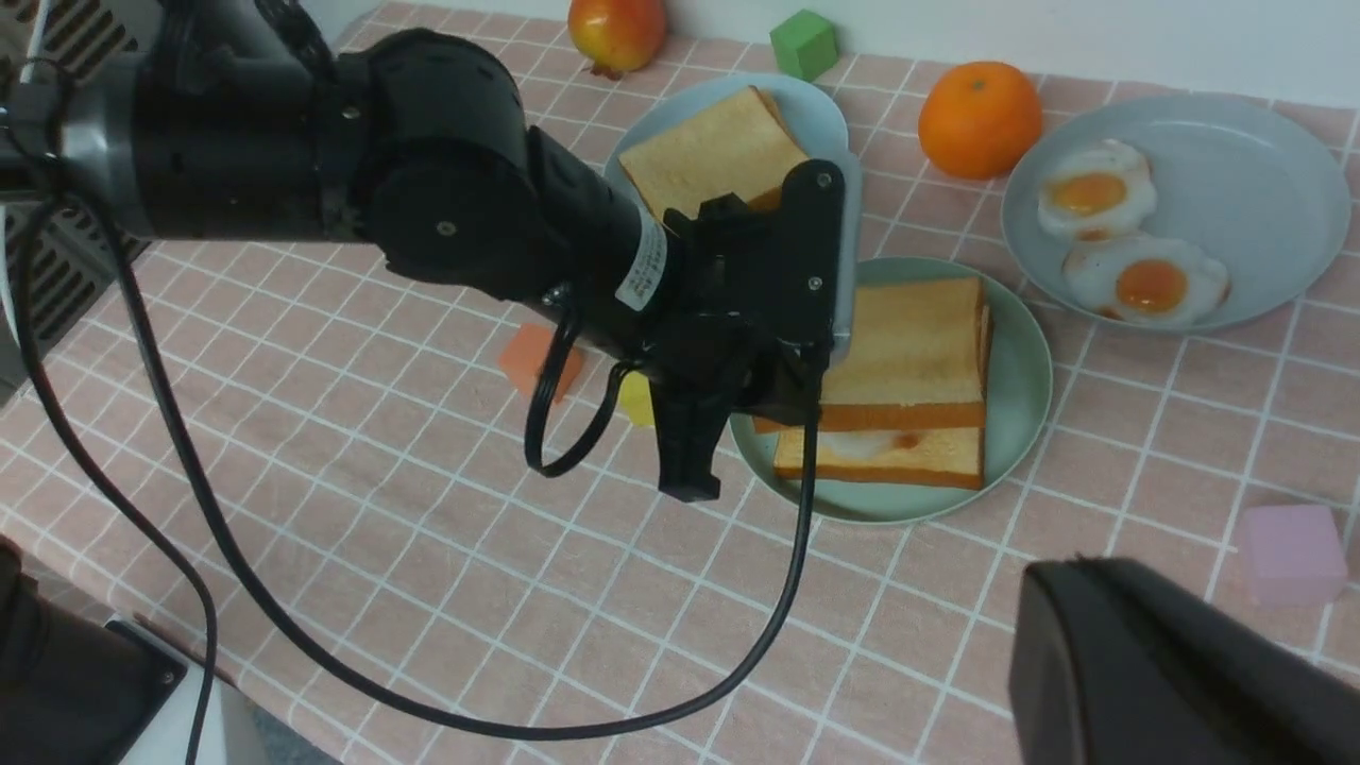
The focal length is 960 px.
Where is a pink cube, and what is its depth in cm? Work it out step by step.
Pixel: (1291, 540)
Edges: (1294, 506), (1294, 606)
Apparent size = 606 − 506 = 100 px
Actual size ≈ 4.6 cm
Distance from the camera = focal length × actual size / apparent size = 960 × 4.6 / 100 = 44.2 cm
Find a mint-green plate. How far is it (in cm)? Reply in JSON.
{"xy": [866, 503], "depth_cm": 54.2}
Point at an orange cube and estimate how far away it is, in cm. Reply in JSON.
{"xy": [526, 352], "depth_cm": 63.7}
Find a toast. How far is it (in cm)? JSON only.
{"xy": [729, 152], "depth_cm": 67.7}
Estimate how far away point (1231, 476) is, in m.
0.49
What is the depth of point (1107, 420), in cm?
53.1
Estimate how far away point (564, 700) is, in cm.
53.1
